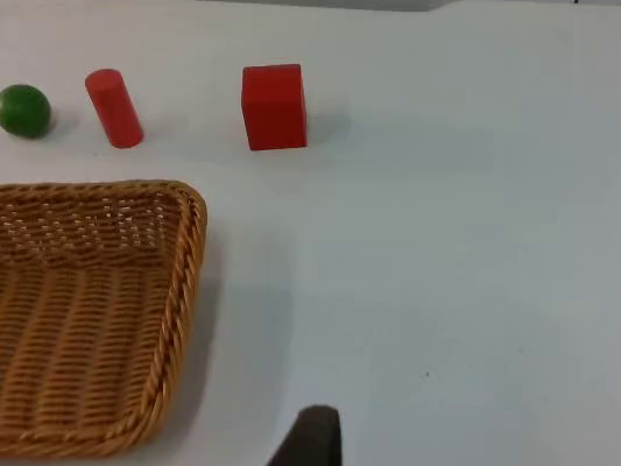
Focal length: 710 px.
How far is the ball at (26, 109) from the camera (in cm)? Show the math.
Physical size ≈ 4.5 cm
Edge pixels: (26, 84), (26, 139)
Apparent size = 139 - 84 = 55 px
Distance = focal length * physical size / apparent size = 710 * 4.5 / 55 = 58.1 cm
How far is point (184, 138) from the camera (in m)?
0.608
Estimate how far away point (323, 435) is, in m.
0.103
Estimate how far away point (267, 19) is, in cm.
72.7
